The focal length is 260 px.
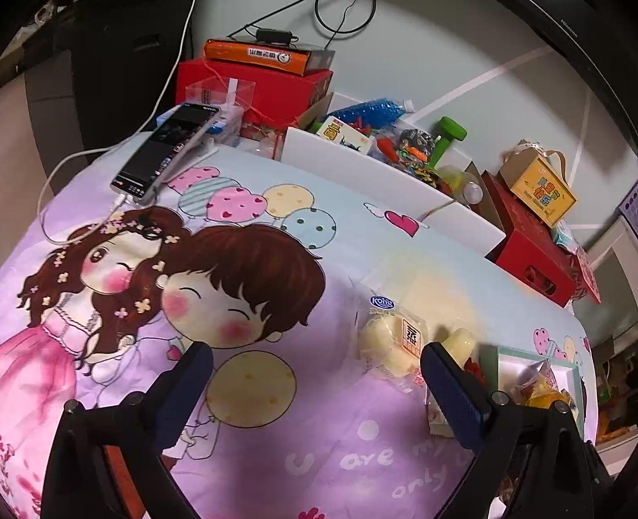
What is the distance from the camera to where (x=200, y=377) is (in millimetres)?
86

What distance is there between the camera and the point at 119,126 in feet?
0.93

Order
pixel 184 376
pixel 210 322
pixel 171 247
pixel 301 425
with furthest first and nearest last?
pixel 171 247 → pixel 210 322 → pixel 301 425 → pixel 184 376

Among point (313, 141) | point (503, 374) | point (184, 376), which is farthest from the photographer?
point (313, 141)

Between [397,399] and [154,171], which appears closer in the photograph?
[397,399]

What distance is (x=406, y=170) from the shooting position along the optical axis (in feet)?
1.51

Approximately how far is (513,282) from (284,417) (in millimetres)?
432

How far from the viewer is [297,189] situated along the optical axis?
315 millimetres

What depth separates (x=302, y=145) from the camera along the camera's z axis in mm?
363

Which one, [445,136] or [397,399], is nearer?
[397,399]

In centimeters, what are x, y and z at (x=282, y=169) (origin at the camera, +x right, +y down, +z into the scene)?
(-5.0, -12.6, 34.0)

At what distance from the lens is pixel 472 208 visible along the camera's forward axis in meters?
0.47

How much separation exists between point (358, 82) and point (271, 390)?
660 mm

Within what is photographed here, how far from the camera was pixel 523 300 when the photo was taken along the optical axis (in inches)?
13.54

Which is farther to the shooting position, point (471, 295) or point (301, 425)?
point (471, 295)

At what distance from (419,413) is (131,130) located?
22.21 inches

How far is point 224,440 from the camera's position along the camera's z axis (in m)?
0.14

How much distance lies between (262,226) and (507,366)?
13.83 inches

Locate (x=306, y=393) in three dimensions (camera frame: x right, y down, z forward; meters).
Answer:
(-0.010, 0.103, 0.177)

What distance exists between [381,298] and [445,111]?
577mm

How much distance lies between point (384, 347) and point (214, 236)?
187mm

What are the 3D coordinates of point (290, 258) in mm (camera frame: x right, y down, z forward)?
(-28, -1, 251)

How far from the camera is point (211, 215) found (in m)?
0.26
